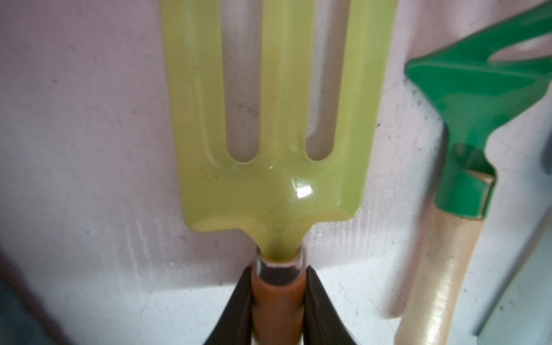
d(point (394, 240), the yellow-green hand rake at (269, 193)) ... 7.5 cm
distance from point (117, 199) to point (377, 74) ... 10.6 cm
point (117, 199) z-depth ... 7.5 cm
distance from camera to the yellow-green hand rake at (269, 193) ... 7.4 cm
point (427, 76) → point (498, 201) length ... 8.5 cm
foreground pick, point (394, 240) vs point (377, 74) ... point (377, 74)
